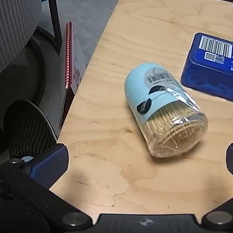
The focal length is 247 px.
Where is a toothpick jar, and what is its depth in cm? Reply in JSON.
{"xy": [166, 110], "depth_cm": 17.7}
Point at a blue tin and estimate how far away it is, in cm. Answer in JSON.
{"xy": [227, 69], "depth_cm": 23.2}
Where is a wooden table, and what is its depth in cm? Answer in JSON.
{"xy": [166, 30], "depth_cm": 32.3}
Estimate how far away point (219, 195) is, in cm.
18.1
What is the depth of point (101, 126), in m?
0.214
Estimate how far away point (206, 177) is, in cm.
19.1
